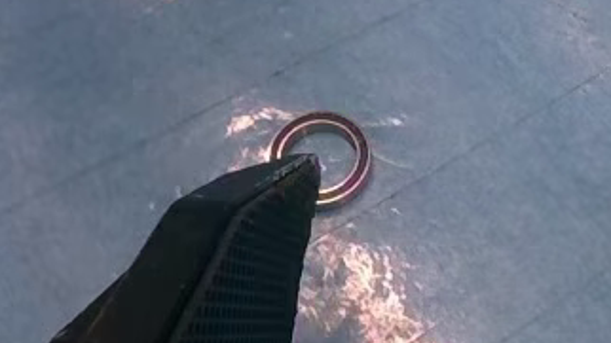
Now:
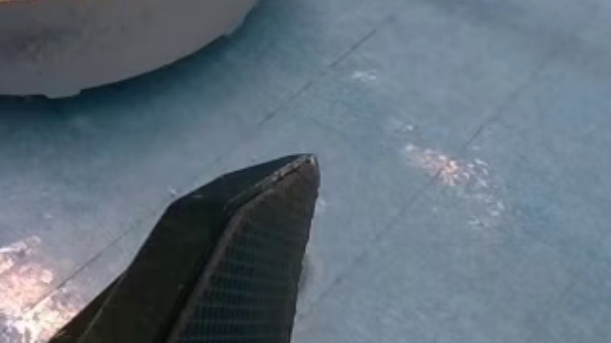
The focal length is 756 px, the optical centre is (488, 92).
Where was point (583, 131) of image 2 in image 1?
out of view
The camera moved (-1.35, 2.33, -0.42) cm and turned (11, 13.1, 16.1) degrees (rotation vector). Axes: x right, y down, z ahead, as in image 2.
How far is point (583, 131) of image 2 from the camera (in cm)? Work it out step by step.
In image 1: out of view, so can't triangulate
Estimated depth ≈ 17.8 cm
